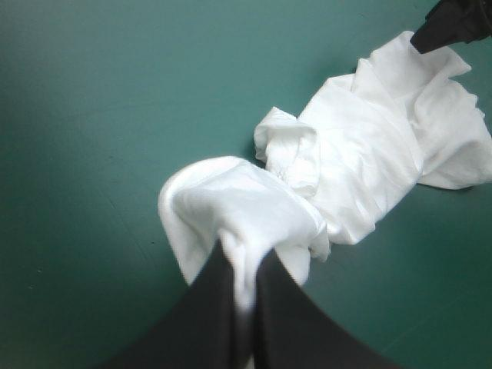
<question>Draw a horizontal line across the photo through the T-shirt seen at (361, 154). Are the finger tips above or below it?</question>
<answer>below</answer>
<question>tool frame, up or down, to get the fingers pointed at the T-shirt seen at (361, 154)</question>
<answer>down</answer>
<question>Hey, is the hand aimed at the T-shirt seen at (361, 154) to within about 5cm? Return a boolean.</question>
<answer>false</answer>
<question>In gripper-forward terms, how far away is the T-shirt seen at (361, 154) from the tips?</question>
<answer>220mm</answer>
